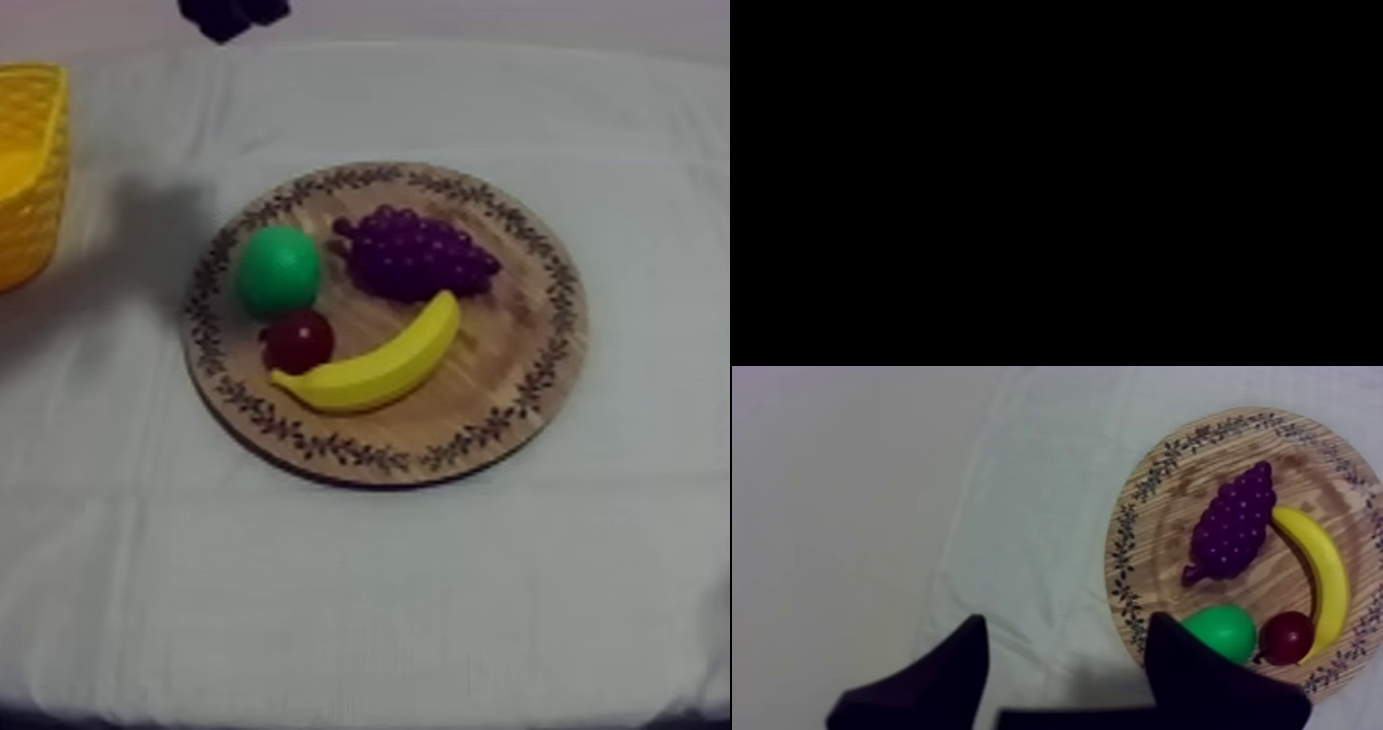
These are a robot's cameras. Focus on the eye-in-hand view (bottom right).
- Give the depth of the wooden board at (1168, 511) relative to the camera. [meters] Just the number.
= 0.392
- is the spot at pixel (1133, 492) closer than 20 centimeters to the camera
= Nope
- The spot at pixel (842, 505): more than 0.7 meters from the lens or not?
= Nope
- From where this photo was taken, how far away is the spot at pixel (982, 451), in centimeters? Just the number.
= 52.8
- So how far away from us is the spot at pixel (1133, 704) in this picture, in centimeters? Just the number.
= 38.3
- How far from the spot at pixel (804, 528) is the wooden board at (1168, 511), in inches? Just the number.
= 16.3
